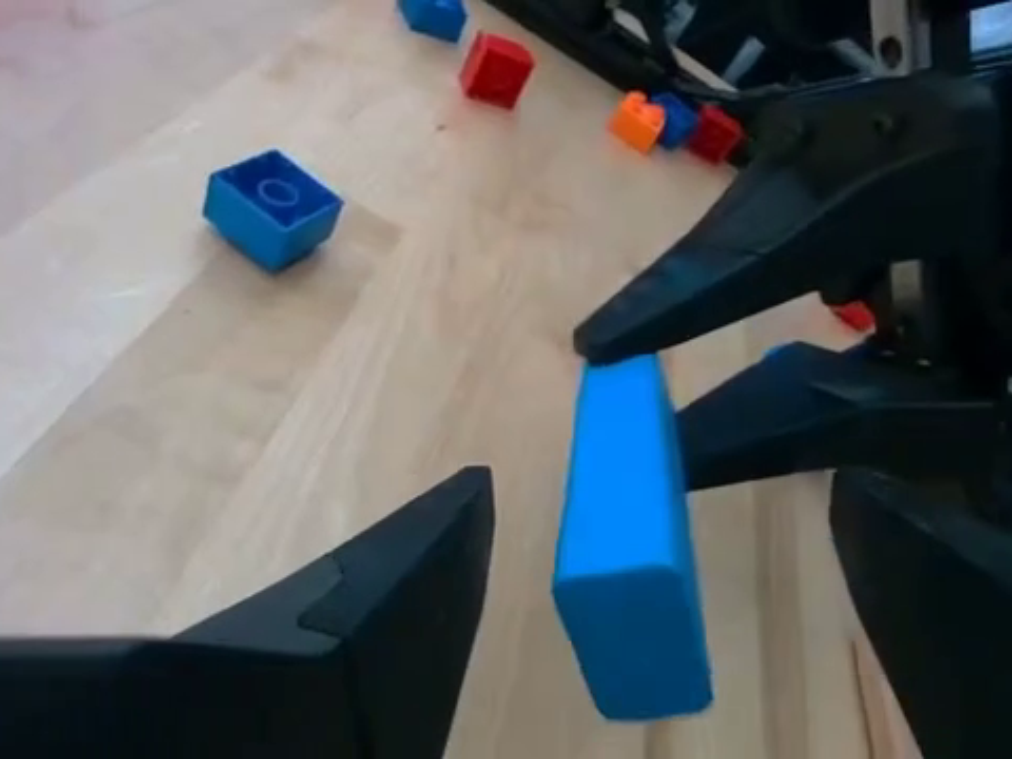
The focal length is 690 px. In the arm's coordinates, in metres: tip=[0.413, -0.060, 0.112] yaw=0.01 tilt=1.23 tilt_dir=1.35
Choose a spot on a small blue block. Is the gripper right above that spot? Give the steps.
Small blue block: pixel (623, 587)
Where the gripper would land: (656, 505)
Offset right in the picture ≈ -0.015 m
Offset up in the picture ≈ -0.026 m
Picture right, in the arm's axes = (cos(yaw), sin(yaw)) = (cos(0.01), sin(0.01)) = (1.000, 0.010)
Picture up, in the arm's axes = (-sin(yaw), cos(yaw)) = (-0.010, 1.000)
Move = offset right * picture right + offset up * picture up = -0.015 * (1.000, 0.010) + (-0.026) * (-0.010, 1.000) = (-0.015, -0.026) m
Goal = tip + move = (0.413, -0.060) + (-0.015, -0.026) = (0.398, -0.086) m
Length of the move = sqrt((-0.015)^2 + (-0.026)^2) = 0.030 m
Lined up (within 0.02 m)? 0.030 >= 0.02, so no
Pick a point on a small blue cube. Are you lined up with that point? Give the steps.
Small blue cube: pixel (273, 209)
Where the gripper would land: (656, 505)
Offset right in the picture ≈ -0.088 m
Offset up in the picture ≈ 0.148 m
Picture right, in the arm's axes = (cos(yaw), sin(yaw)) = (cos(0.01), sin(0.01)) = (1.000, 0.010)
Picture up, in the arm's axes = (-sin(yaw), cos(yaw)) = (-0.010, 1.000)
Move = offset right * picture right + offset up * picture up = -0.088 * (1.000, 0.010) + 0.148 * (-0.010, 1.000) = (-0.089, 0.147) m
Goal = tip + move = (0.413, -0.060) + (-0.089, 0.147) = (0.324, 0.087) m
Length of the move = sqrt((-0.089)^2 + 0.147^2) = 0.172 m
Lined up (within 0.02 m)? 0.172 >= 0.02, so no
